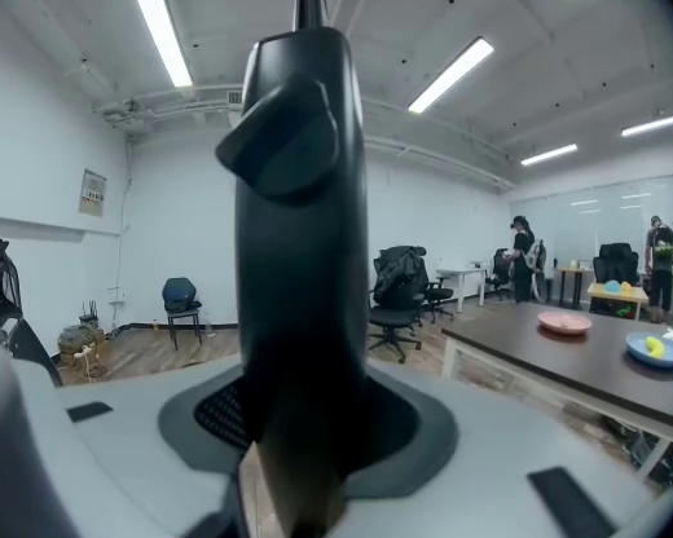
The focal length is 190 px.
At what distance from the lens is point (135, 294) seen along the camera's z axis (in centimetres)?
203.8

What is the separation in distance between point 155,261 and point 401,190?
4.213 meters

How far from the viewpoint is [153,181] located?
79.44 inches

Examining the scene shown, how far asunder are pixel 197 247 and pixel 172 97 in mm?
2178

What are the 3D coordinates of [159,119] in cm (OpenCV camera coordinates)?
(-254.5, -221.2, 172.1)

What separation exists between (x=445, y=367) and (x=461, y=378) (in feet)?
3.689

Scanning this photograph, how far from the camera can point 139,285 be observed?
6.752 ft

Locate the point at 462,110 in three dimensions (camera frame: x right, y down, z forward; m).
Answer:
(2.440, -2.875, 2.713)

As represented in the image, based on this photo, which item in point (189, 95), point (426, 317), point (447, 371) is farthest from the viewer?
point (426, 317)

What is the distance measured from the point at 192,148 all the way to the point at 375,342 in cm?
380.0

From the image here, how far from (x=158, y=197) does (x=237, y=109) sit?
1.727m

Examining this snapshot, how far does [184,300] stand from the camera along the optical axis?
6.600 feet

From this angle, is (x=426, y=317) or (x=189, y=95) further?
(x=426, y=317)

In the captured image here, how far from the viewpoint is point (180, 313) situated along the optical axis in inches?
75.16

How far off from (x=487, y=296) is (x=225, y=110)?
6.282 metres

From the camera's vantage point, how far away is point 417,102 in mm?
1780

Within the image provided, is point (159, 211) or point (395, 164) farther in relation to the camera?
point (395, 164)

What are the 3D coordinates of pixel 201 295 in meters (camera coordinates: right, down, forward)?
(-1.944, 0.408, 2.426)

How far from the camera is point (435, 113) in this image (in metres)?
2.893

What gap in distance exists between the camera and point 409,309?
7.301 feet

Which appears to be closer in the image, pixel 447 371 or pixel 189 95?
pixel 447 371

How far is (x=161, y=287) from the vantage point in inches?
86.41

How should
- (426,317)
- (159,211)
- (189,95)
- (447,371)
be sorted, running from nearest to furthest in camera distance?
(447,371), (189,95), (159,211), (426,317)
